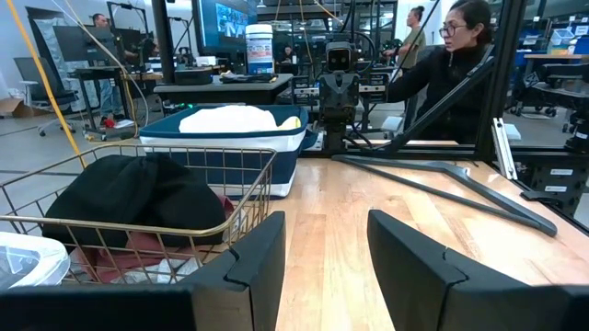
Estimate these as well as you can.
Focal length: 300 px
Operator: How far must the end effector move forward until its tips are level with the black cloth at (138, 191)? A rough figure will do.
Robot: ~183mm
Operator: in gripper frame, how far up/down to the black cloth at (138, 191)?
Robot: down: 72mm
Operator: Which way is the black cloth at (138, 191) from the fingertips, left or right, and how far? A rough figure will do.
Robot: left: 175mm
